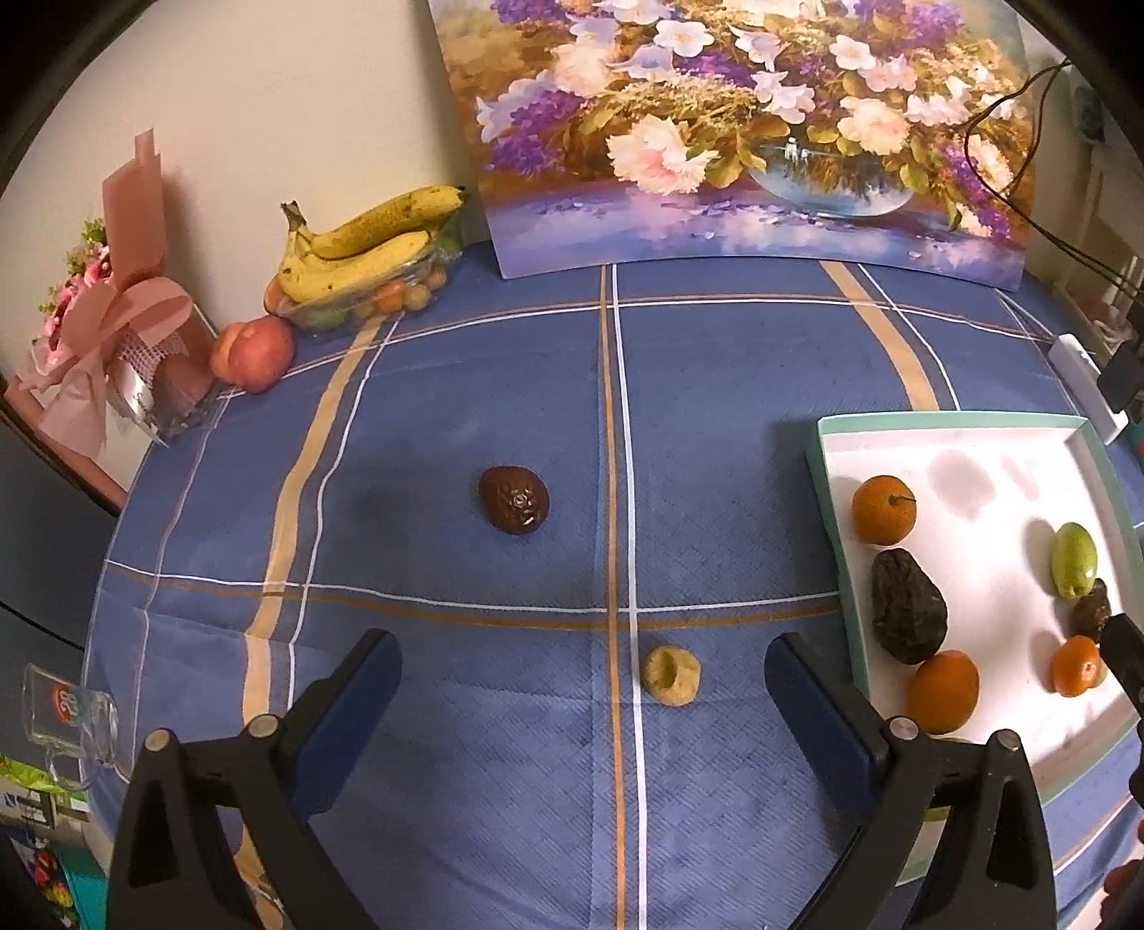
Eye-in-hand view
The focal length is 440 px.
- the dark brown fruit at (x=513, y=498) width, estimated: 4 centimetres
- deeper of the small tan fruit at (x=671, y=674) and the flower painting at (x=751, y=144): the flower painting
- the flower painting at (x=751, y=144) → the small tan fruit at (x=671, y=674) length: 38 centimetres
